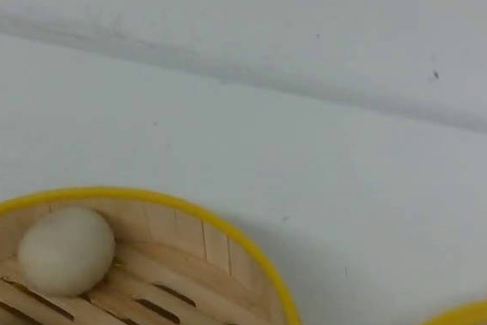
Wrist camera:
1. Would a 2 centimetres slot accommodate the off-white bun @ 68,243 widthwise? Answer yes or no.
No.
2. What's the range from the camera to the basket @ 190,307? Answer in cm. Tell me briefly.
Depth: 42.1 centimetres.
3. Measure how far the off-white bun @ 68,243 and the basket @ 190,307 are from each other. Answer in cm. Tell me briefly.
About 7.4 centimetres.
